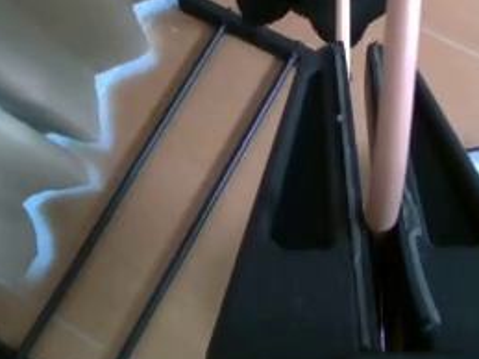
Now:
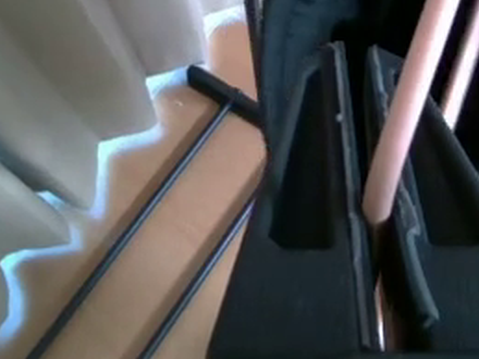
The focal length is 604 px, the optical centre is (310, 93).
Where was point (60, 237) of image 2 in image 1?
[76, 176]
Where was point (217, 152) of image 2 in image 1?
[216, 75]
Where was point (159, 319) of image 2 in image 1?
[179, 239]
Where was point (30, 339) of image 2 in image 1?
[60, 270]
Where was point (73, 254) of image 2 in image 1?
[92, 191]
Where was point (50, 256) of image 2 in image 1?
[71, 194]
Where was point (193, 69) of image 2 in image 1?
out of view
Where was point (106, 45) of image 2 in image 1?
out of view
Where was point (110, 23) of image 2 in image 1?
out of view
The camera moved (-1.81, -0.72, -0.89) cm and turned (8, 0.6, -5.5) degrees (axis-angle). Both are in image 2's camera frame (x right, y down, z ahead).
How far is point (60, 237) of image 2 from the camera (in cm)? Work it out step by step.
Same point in image 1: (76, 176)
Lens distortion: small
Corrected for the turn = (76, 176) rotated by (-8, -0.6, 5.5) degrees = (51, 240)
Parallax in x = 51 − 60 = -9 px, too small to triangulate
Depth ≈ 110.1 cm
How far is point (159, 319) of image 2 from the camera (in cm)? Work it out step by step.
Same point in image 1: (179, 239)
Lens distortion: small
Corrected for the turn = (179, 239) rotated by (-8, -0.6, 5.5) degrees = (148, 318)
Parallax in x = 148 − 159 = -11 px
Pixels from centre = 148 − 310 = -162 px
Depth = (focal length × move right − pixels from centre × move ahead) ÷ parallax = (604 × (-1.81) − (-162) × (-0.89)) ÷ (-11) = (-1093.24 − 144.18) ÷ (-11) = -1237.42 ÷ (-11) = 112.5 cm
